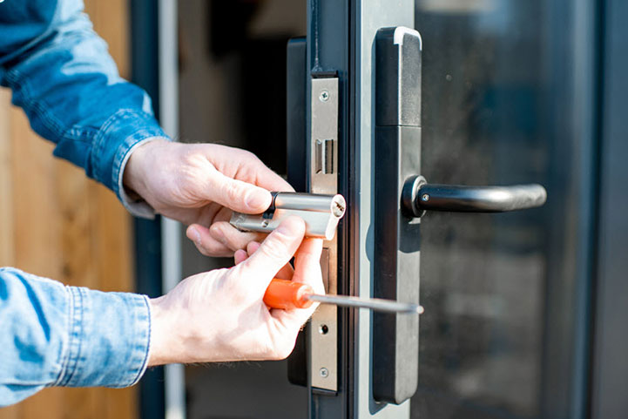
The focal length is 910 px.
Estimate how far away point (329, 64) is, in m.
0.664
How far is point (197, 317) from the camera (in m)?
0.637
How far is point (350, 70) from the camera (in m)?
0.653
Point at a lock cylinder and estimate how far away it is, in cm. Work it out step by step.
Position in the image: (299, 206)
Endpoints: (231, 219), (345, 210)
Apparent size = √((345 − 231)² + (219 − 210)²) = 114 px
Physical size ≈ 8.3 cm
Depth = focal length × physical size ÷ apparent size = 910 × 8.3 ÷ 114 = 66.3 cm
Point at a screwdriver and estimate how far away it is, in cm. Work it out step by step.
Position in the image: (307, 297)
Endpoints: (266, 292), (422, 309)
Apparent size = √((422 − 266)² + (309 − 292)²) = 157 px
Physical size ≈ 11.1 cm
Depth = focal length × physical size ÷ apparent size = 910 × 11.1 ÷ 157 = 64.3 cm
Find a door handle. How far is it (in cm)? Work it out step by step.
Position in the image: (408, 207)
Endpoints: (403, 401), (416, 32)
Apparent size = √((416 − 403)² + (401 − 32)²) = 369 px
Physical size ≈ 27.0 cm
Depth = focal length × physical size ÷ apparent size = 910 × 27.0 ÷ 369 = 66.6 cm
